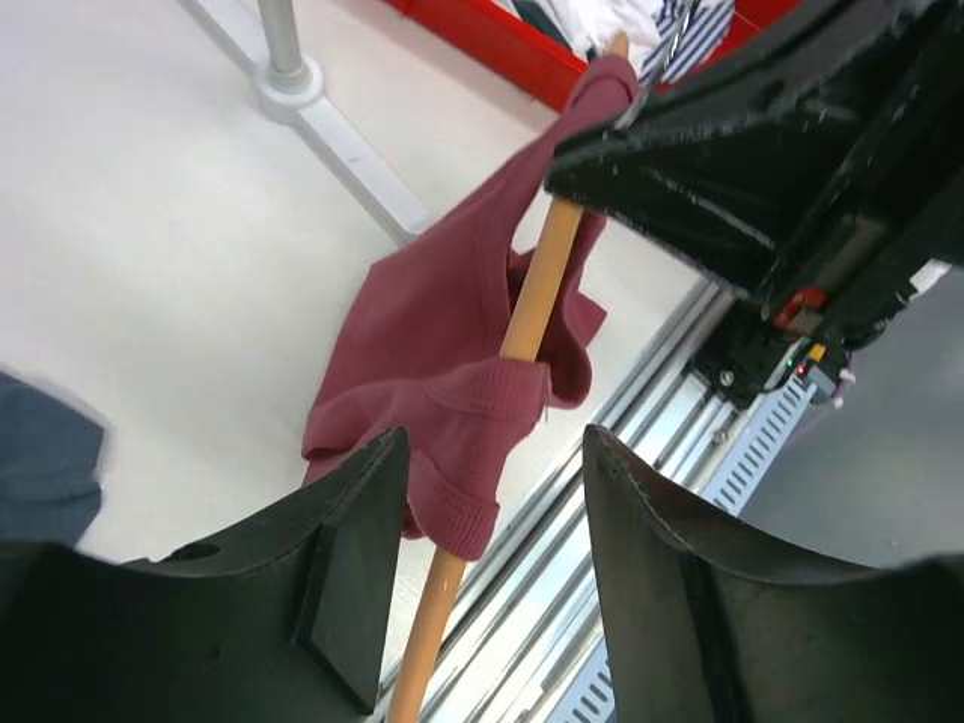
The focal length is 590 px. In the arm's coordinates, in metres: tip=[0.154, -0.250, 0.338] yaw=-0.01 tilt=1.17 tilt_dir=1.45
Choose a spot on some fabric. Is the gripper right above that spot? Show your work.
Fabric: pixel (443, 384)
Where the gripper would land: (461, 459)
Gap right in the picture ≈ -0.004 m
Gap up in the picture ≈ 0.028 m
Picture right, in the arm's axes = (cos(yaw), sin(yaw)) = (cos(-0.01), sin(-0.01)) = (1.000, -0.010)
Picture up, in the arm's axes = (-sin(yaw), cos(yaw)) = (0.010, 1.000)
Move = gap right × picture right + gap up × picture up = -0.004 × (1.000, -0.010) + 0.028 × (0.010, 1.000) = (-0.004, 0.028) m
New position = tip + move = (0.154, -0.250) + (-0.004, 0.028) = (0.150, -0.222) m
Distance to move = √((-0.004)² + 0.028²) = 0.028 m
Lined up (within 0.02 m)? 0.028 ≥ 0.02, so no
